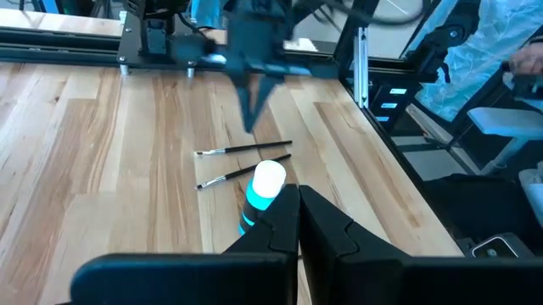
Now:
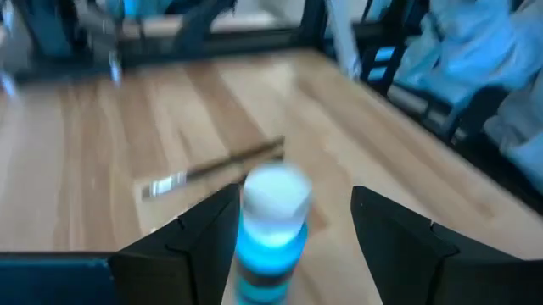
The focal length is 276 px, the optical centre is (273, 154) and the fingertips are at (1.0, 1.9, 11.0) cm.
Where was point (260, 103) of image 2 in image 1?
[284, 115]
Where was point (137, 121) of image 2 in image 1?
[200, 112]
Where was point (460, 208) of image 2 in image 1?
[397, 216]
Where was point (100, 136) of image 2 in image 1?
[176, 118]
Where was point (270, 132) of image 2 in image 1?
[284, 137]
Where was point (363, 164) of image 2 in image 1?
[342, 174]
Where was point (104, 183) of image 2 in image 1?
[177, 149]
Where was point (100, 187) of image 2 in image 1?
[175, 151]
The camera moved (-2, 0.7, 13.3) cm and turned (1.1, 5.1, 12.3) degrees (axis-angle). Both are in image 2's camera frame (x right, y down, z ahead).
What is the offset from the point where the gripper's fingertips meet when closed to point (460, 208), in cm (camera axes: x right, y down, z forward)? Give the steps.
In image 1: (397, 216)
Lens distortion: small
Without the rotation = (397, 216) rotated by (-1.1, -5.1, -12.3) degrees = (379, 195)
Shift in x = 379 - 460 = -81 px
Pixels from centre = 379 - 273 = 106 px
Depth = (focal length · move right - pixels from centre · move ahead) / shift = (276 · (-2) - 106 · 13.3) / (-81) = (-552 - 1409.8) / (-81) = -1961.8 / (-81) = 24.2 cm
Right of the camera ≈ 16.6 cm
Down from the camera ≈ 4.8 cm
Offset = (right, down, depth) - fingertips = (16.6, 4.8, 24.2) - (1.0, 1.9, 11.0) = (15.6, 2.9, 13.2) cm
Would closing now pinch that exact spot? no
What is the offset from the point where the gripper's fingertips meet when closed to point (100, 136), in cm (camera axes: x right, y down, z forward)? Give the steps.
In image 1: (176, 118)
Lens distortion: small
Without the rotation = (176, 118) rotated by (-1.1, -5.1, -12.3) degrees = (143, 147)
Shift in x = 143 - 100 = 43 px
Pixels from centre = 143 - 273 = -130 px
Depth = (focal length · move right - pixels from centre · move ahead) / shift = (276 · (-2) - (-130) · 13.3) / 43 = (-552 - (-1729)) / 43 = 1177 / 43 = 27.4 cm
Right of the camera ≈ -17.4 cm
Down from the camera ≈ -1.8 cm
Offset = (right, down, depth) - fingertips = (-17.4, -1.8, 27.4) - (1.0, 1.9, 11.0) = (-18.4, -3.7, 16.4) cm
Would closing now pinch that exact spot? no
